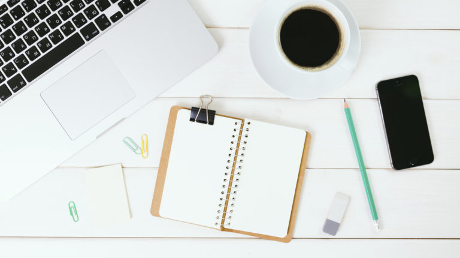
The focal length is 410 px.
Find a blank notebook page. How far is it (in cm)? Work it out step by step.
Location: (196, 169)
Endpoints: (185, 221), (215, 116)
Size in the image = √((215 − 185)² + (221 − 116)²) = 109 px
Physical size ≈ 14.7 cm
Distance = focal length × physical size ÷ size in the image = 410 × 14.7 ÷ 109 = 55.3 cm
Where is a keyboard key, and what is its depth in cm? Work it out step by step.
Location: (53, 57)
Endpoints: (24, 77), (81, 37)
Size in the image = √((81 − 24)² + (77 − 37)²) = 70 px
Physical size ≈ 8.7 cm
Distance = focal length × physical size ÷ size in the image = 410 × 8.7 ÷ 70 = 51.0 cm
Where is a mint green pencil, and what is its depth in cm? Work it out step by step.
Location: (361, 167)
Endpoints: (344, 99), (378, 229)
Size in the image = √((378 − 344)² + (229 − 99)²) = 134 px
Physical size ≈ 18.3 cm
Distance = focal length × physical size ÷ size in the image = 410 × 18.3 ÷ 134 = 56.0 cm
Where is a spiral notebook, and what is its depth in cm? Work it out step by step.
Location: (232, 174)
Endpoints: (160, 165), (301, 184)
Size in the image = √((301 − 160)² + (184 − 165)²) = 142 px
Physical size ≈ 19.4 cm
Distance = focal length × physical size ÷ size in the image = 410 × 19.4 ÷ 142 = 56.0 cm
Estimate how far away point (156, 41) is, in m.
0.527
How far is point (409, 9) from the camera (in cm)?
56.6
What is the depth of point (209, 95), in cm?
56.2
